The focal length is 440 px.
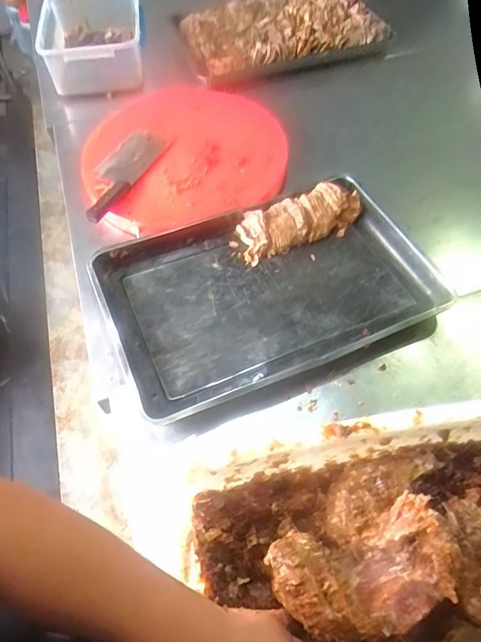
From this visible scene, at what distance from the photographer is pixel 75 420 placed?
5.021 feet

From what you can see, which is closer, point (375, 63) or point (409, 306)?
point (409, 306)

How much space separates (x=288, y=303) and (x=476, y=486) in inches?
16.06

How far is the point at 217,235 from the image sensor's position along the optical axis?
2.884 ft

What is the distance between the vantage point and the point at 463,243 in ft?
2.854

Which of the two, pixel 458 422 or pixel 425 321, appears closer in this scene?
pixel 458 422

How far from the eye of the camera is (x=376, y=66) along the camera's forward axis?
111.3 centimetres

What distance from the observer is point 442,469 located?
56.2 centimetres

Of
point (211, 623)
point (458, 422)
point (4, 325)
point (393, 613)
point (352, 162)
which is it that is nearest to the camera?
point (211, 623)

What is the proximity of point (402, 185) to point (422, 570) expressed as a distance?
0.796 metres

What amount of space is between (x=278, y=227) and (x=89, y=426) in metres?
1.036

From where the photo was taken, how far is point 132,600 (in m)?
0.316

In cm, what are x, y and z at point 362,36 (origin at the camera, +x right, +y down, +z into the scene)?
(30.5, -71.1, 113.1)

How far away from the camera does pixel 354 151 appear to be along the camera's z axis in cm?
101.1

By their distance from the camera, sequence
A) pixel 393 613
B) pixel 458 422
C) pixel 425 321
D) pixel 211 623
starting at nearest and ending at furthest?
1. pixel 211 623
2. pixel 393 613
3. pixel 458 422
4. pixel 425 321

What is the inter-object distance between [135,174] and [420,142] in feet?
2.199

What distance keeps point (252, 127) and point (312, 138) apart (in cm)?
13.7

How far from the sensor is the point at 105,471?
4.991 ft

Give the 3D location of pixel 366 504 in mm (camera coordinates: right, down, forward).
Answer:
(148, 216, 519)

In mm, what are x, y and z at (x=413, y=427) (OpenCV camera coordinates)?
(207, 128, 530)

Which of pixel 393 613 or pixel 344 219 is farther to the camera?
pixel 344 219

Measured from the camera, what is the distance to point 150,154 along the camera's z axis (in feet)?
3.223

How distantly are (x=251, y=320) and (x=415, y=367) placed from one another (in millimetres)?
290
